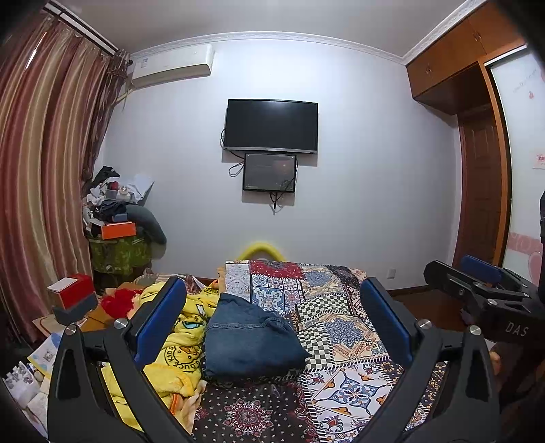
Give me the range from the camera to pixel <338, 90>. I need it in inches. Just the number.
59.5
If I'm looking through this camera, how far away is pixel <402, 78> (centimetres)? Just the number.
148.8
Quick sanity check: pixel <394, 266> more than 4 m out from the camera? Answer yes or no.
no
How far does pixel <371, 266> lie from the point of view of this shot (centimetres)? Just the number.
173.9
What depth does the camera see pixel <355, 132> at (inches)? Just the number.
61.7
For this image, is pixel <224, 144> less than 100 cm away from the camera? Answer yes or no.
no
